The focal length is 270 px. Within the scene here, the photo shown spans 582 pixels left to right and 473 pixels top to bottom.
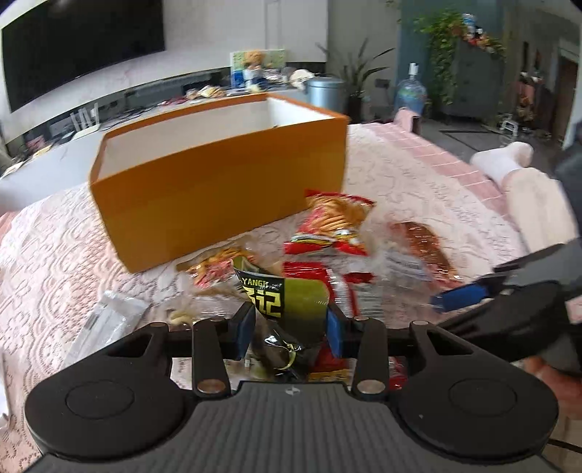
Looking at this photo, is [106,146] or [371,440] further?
[106,146]

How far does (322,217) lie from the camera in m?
0.256

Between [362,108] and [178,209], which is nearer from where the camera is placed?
[178,209]

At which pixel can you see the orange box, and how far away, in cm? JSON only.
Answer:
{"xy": [218, 189], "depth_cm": 25.6}

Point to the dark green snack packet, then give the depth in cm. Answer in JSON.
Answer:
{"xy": [287, 309], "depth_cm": 13.0}

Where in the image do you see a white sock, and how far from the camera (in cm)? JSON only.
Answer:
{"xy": [506, 160], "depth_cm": 40.2}

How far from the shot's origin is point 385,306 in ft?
0.757

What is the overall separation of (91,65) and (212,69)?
0.834 metres

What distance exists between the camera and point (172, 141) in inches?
15.02

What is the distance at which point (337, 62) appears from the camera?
178.2 cm

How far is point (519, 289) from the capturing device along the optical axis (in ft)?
0.363

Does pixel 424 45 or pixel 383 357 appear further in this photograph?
pixel 424 45

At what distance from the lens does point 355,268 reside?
263mm

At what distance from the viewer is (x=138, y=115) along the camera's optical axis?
1310mm

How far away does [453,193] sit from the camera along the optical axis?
387 millimetres

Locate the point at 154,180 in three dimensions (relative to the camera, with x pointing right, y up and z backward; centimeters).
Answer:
(-12.2, 5.5, -21.3)

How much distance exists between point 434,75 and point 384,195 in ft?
8.541

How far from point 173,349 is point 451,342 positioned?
0.317ft

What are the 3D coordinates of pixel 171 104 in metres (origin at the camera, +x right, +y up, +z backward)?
(-0.767, 0.879, -1.437)

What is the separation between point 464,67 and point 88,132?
124.33 inches
